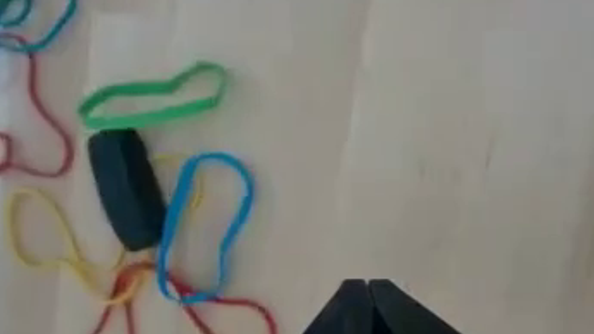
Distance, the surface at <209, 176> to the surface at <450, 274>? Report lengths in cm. 12
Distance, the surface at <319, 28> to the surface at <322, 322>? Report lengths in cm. 18
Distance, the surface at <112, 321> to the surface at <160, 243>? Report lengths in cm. 5
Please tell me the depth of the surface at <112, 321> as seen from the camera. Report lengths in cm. 28
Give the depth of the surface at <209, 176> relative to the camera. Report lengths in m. 0.26
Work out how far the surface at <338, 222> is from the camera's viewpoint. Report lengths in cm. 24
